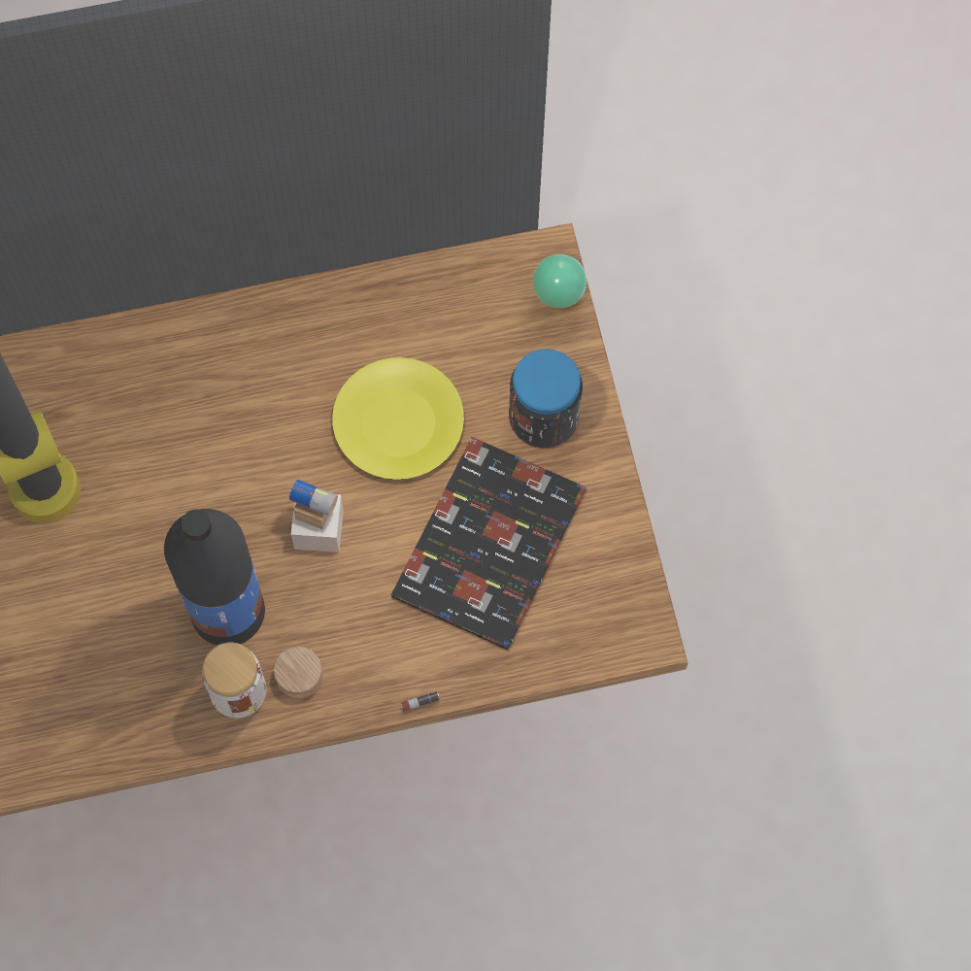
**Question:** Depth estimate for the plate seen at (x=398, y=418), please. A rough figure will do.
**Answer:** About 2.6 m.

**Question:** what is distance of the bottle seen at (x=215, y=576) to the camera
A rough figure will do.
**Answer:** About 2.3 m.

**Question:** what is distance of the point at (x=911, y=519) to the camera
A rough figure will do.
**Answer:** About 3.5 m.

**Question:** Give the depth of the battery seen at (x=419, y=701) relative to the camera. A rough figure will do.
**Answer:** About 2.5 m.

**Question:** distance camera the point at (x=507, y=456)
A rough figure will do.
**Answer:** About 2.6 m.

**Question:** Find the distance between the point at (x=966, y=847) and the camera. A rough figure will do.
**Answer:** About 3.3 m.

